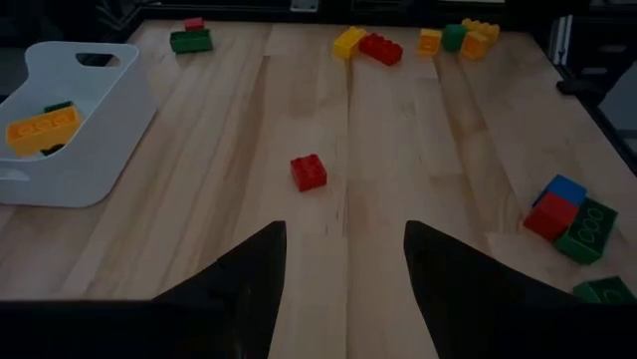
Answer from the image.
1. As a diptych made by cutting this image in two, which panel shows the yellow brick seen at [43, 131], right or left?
left
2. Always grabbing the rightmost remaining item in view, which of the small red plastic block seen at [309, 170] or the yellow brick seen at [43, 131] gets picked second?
the yellow brick
